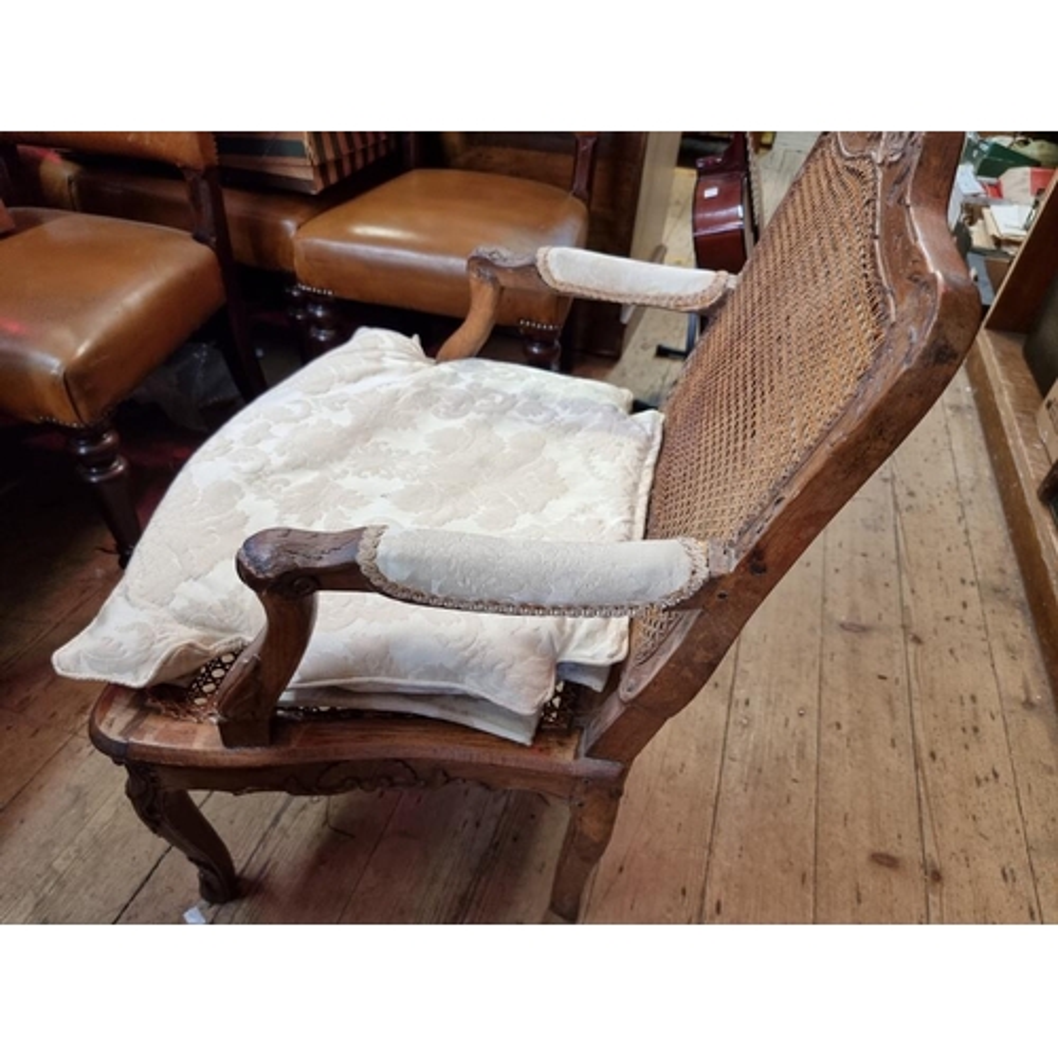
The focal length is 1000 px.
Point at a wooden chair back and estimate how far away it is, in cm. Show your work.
Position in the image: (798, 396)
Edge pixels: (616, 756), (929, 134)
Size in the image = √((929 - 616)² + (756 - 134)²) = 696 px
Physical size ≈ 50.0 cm
Distance = focal length × physical size / size in the image = 1000 × 50.0 / 696 = 71.8 cm
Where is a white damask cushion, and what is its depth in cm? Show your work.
Position in the image: (396, 479)
Edge pixels: (58, 652), (654, 458)
Size in the image = √((654 - 58)² + (652 - 458)²) = 627 px
Physical size ≈ 57.2 cm
Distance = focal length × physical size / size in the image = 1000 × 57.2 / 627 = 91.2 cm
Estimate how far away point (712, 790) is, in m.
1.177
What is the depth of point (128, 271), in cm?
122.7
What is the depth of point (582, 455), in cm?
98.1
